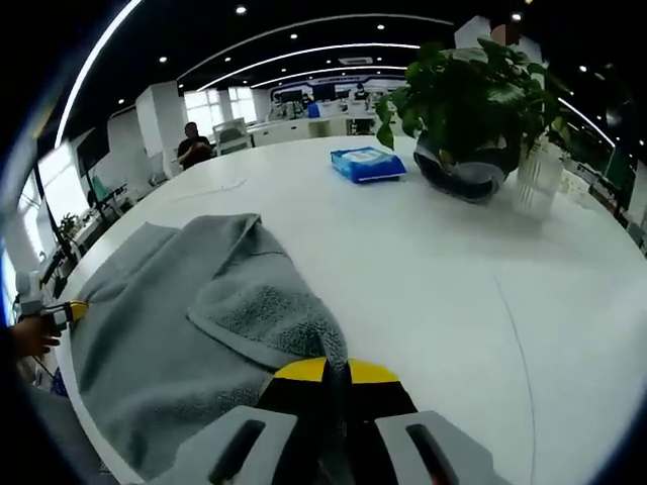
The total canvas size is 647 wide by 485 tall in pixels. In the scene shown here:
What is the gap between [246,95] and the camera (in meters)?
4.615

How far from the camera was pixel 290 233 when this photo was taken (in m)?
0.269

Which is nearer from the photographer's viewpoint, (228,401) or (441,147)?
(228,401)

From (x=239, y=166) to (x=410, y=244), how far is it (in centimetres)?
65.5

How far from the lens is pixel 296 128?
7.449 feet

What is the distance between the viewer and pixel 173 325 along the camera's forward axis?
0.487ft

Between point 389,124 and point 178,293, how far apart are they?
471 millimetres

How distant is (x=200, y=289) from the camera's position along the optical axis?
17.8 centimetres

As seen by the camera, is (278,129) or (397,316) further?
(278,129)

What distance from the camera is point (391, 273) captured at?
0.199 m

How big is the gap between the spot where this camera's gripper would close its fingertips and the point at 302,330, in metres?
0.032

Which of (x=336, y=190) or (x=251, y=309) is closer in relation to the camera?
(x=251, y=309)

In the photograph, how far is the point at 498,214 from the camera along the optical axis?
26.2cm

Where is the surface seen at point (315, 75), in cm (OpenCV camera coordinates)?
(-48.5, -523.4, 439.4)

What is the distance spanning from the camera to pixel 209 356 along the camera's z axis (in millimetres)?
127

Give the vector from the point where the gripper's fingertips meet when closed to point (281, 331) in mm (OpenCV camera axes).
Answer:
(-45, -7, 5)

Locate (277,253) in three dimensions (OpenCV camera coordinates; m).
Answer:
(-0.055, -0.005, 0.207)

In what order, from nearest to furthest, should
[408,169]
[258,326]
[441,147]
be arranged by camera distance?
[258,326]
[441,147]
[408,169]

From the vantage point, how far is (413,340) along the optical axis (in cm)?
14.4

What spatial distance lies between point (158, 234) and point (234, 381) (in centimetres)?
30.5

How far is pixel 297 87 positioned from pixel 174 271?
6.833 meters

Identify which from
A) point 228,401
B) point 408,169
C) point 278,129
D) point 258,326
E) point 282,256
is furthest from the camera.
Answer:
point 278,129

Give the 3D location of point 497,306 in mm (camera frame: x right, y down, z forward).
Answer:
(151, 44, 149)

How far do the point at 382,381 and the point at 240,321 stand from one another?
0.359ft

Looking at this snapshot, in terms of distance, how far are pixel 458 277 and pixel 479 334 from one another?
0.066m

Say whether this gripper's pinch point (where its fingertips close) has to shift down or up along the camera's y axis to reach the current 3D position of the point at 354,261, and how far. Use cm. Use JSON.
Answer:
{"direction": "up", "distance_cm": 5.3}

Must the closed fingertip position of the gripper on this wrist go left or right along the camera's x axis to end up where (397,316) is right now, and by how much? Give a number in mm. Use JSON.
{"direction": "right", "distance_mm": 41}
